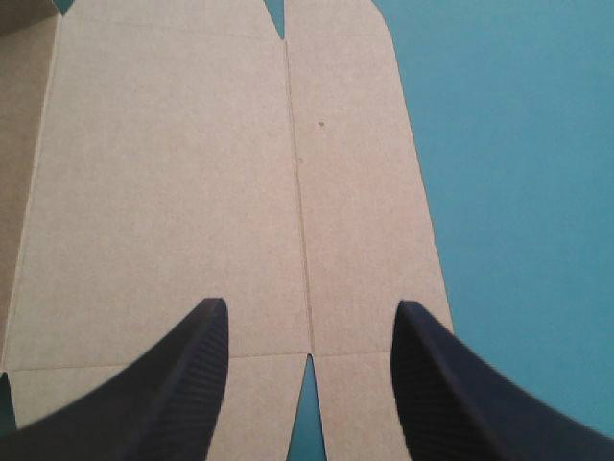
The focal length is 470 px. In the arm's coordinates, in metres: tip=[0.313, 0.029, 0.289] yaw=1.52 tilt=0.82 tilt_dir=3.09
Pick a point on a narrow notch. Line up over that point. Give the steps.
Narrow notch: at (307, 394)
Going straight down, the gripper lands at: (302, 400)
Error right in the image ≈ 0.003 m
Error up in the image ≈ 0.004 m
Image right, in the arm's axes = (cos(yaw), sin(yaw)) = (cos(1.52), sin(1.52)) = (0.051, 0.999)
Image up, in the arm's axes = (-sin(yaw), cos(yaw)) = (-0.999, 0.051)
Move = error right × image right + error up × image up = 0.003 × (0.051, 0.999) + 0.004 × (-0.999, 0.051) = (-0.004, 0.003) m
Target = tip + move = (0.313, 0.029) + (-0.004, 0.003) = (0.309, 0.032) m
Distance to move = √((-0.004)² + 0.003²) = 0.005 m
Already lined up (within 0.02 m)? 0.005 < 0.02, so yes
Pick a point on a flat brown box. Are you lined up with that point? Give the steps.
Flat brown box: at (173, 192)
Going straight down, the gripper lands at: (302, 400)
Error right in the image ≈ -0.099 m
Error up in the image ≈ 0.141 m
Image right, in the arm's axes = (cos(yaw), sin(yaw)) = (cos(1.52), sin(1.52)) = (0.051, 0.999)
Image up, in the arm's axes = (-sin(yaw), cos(yaw)) = (-0.999, 0.051)
Move = error right × image right + error up × image up = -0.099 × (0.051, 0.999) + 0.141 × (-0.999, 0.051) = (-0.146, -0.092) m
Target = tip + move = (0.313, 0.029) + (-0.146, -0.092) = (0.167, -0.063) m
Distance to move = √((-0.146)² + (-0.092)²) = 0.173 m
Lined up (within 0.02 m)? 0.173 ≥ 0.02, so no
